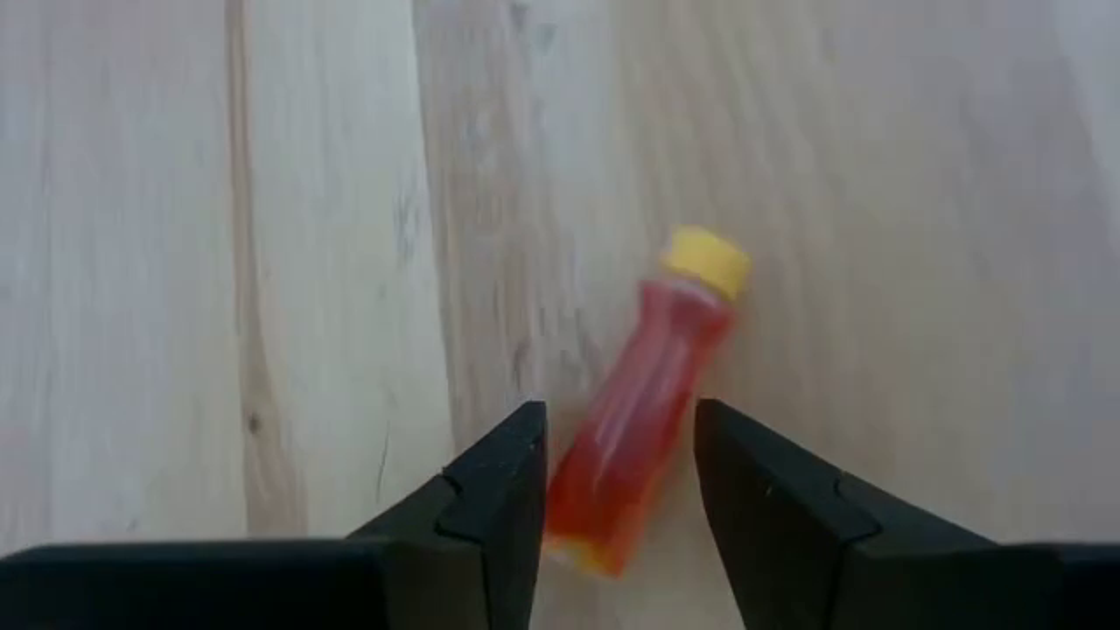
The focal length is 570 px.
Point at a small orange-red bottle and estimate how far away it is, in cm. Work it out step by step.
Pixel: (651, 378)
Edge pixels: (573, 558), (716, 234)
Apparent size = √((716 - 573)² + (558 - 234)²) = 354 px
Physical size ≈ 7.0 cm
Depth = focal length · physical size / apparent size = 570 · 7.0 / 354 = 11.3 cm
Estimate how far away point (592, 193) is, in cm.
12.6
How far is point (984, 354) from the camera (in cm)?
11.6
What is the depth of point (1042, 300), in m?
0.116
